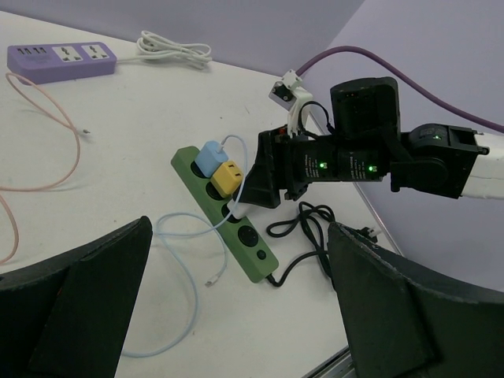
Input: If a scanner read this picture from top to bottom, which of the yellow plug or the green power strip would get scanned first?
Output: the yellow plug
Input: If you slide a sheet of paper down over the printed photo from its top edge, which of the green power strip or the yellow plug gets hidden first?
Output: the yellow plug
